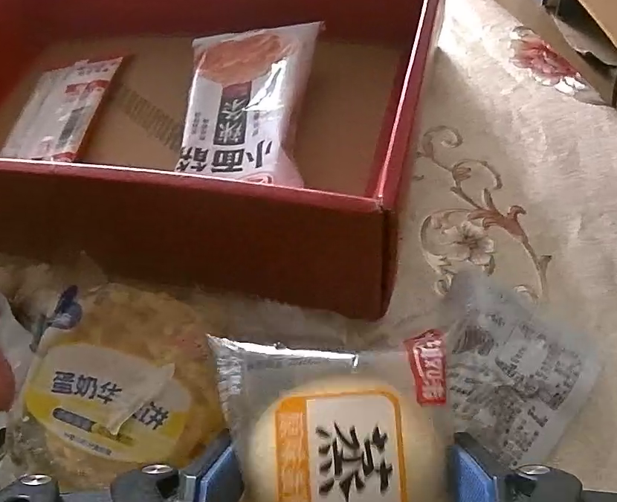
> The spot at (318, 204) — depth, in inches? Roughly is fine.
~6 inches
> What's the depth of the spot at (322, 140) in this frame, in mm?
~266 millimeters
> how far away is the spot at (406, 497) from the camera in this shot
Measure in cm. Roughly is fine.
~11 centimeters
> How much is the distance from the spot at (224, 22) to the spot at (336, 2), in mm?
~71 millimeters
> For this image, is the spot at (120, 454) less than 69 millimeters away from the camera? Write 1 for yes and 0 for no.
0
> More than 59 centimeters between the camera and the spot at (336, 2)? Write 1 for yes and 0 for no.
0
